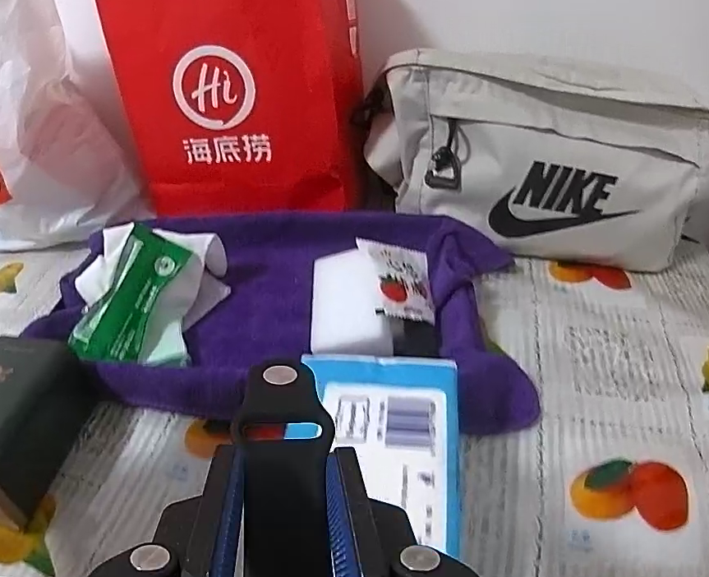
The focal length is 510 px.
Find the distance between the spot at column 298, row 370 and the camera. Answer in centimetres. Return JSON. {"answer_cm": 14.5}
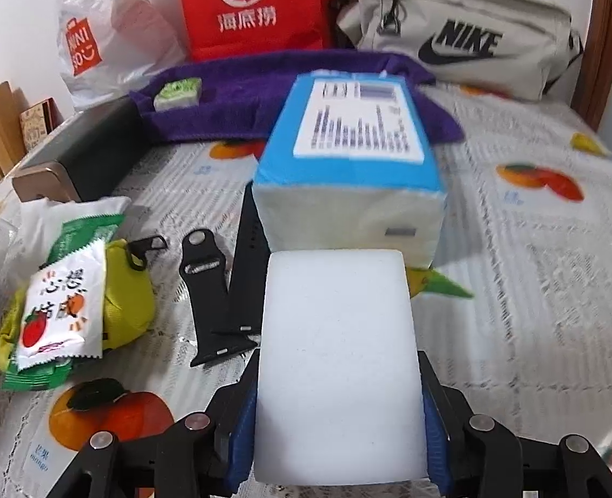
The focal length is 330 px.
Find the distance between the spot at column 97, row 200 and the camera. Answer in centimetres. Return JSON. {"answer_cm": 24.2}
